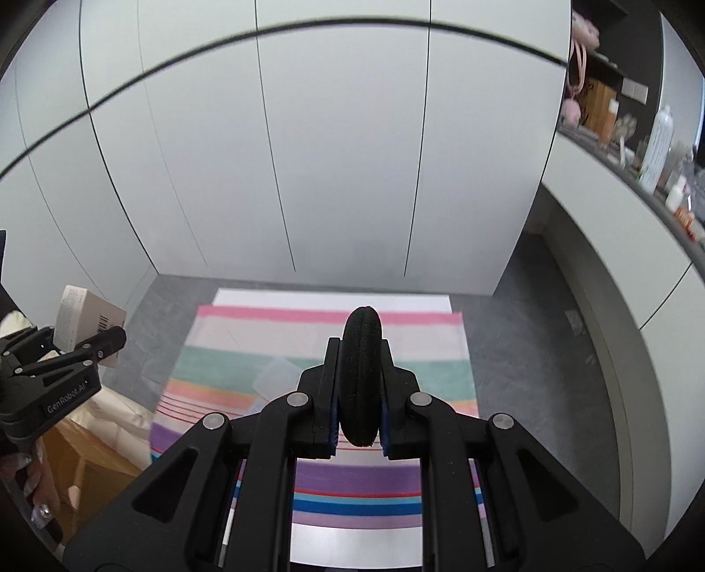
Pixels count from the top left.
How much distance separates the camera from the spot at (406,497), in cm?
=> Close to 31 centimetres.
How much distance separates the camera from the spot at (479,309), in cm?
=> Looks like 110 centimetres.
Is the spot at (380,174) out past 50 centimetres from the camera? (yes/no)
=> Yes
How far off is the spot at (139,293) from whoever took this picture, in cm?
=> Close to 114 centimetres.
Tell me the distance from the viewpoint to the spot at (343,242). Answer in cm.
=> Depth: 102 centimetres.
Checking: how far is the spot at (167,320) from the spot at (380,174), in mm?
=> Estimated: 1143 millimetres.
